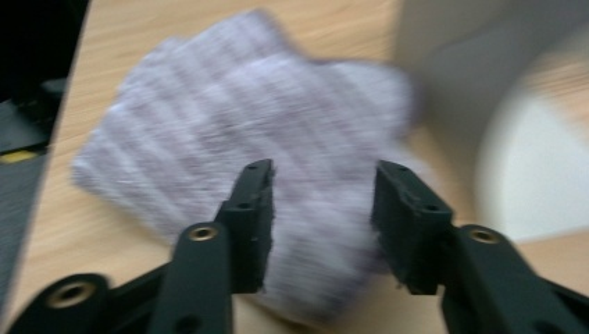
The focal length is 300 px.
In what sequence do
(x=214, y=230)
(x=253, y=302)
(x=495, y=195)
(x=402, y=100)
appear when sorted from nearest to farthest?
(x=214, y=230) → (x=253, y=302) → (x=495, y=195) → (x=402, y=100)

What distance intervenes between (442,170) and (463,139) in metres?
0.020

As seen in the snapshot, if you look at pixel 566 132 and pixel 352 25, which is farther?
pixel 352 25

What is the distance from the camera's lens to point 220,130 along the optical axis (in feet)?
0.553

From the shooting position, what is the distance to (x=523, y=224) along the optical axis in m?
0.144

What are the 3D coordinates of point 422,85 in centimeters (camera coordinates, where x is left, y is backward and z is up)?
(-7.7, -18.1, 4.9)

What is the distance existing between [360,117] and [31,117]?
4.313ft

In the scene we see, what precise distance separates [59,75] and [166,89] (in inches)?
47.72

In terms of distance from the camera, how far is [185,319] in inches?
1.91

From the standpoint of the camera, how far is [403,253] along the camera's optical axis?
81 mm

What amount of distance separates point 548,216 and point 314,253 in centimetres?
12.3

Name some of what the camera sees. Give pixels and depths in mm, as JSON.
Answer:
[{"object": "blurred cloth", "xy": [250, 131], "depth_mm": 168}]

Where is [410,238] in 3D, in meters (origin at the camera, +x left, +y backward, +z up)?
(-0.030, -0.077, -0.018)

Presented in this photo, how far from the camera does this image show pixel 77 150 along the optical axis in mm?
191

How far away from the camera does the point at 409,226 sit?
78 mm

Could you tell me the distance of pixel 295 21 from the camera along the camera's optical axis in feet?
0.921

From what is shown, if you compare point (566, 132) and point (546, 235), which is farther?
point (566, 132)

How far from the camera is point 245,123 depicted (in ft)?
0.554
